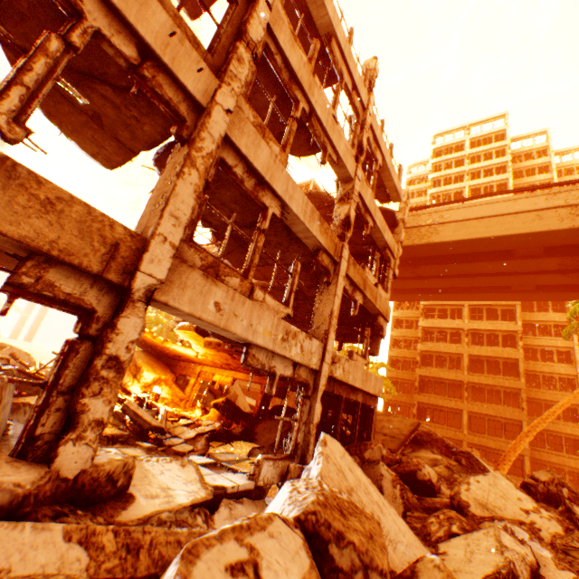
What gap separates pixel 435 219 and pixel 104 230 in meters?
23.6

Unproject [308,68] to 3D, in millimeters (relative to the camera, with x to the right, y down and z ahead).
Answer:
(452, -5387, 7051)

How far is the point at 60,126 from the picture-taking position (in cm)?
588

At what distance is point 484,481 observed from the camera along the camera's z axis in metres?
6.78

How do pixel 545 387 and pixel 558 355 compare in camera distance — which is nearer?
pixel 558 355

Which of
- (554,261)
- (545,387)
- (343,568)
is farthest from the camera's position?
(545,387)

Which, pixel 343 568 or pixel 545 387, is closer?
pixel 343 568

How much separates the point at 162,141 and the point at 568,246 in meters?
26.2

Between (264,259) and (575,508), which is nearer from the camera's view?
(575,508)

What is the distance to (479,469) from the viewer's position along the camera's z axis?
9766mm

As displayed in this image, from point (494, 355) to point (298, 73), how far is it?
115 feet

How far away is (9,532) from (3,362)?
5773 millimetres

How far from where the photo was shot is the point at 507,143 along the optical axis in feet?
132

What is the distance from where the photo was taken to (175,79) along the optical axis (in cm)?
410

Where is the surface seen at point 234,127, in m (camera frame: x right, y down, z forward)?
(-0.94, -2.79, 4.97)

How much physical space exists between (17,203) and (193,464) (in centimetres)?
442

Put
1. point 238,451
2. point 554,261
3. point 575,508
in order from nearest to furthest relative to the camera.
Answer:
1. point 575,508
2. point 238,451
3. point 554,261

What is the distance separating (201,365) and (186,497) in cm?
1341

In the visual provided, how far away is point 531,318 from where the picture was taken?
34906 mm

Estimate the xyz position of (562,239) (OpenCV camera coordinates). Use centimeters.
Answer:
(1750, -322, 1858)

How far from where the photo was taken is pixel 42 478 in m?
2.65

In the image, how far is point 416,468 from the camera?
8.03m

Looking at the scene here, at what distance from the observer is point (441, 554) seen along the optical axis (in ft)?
15.5
